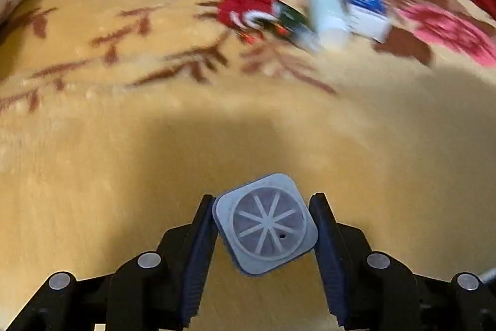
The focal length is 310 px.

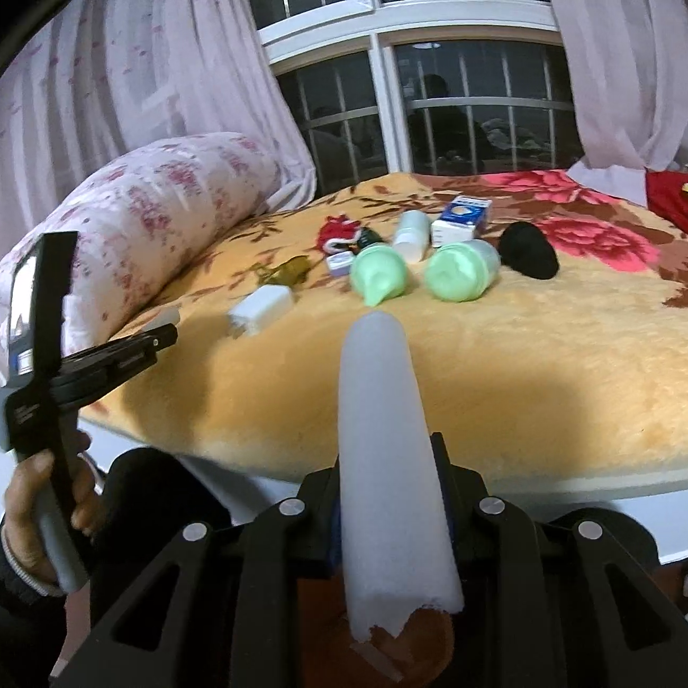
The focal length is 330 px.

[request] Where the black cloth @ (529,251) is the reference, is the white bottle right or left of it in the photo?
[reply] left
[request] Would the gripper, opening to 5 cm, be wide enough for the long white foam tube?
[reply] Yes.
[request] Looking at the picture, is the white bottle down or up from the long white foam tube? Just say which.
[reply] up
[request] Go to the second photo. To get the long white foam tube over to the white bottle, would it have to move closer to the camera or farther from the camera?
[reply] farther
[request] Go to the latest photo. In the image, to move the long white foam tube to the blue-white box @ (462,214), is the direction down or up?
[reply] up
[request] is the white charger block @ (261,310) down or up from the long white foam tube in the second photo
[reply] up
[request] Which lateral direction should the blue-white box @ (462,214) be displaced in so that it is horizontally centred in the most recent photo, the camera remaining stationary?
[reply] left
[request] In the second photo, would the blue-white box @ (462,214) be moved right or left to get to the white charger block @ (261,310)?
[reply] left
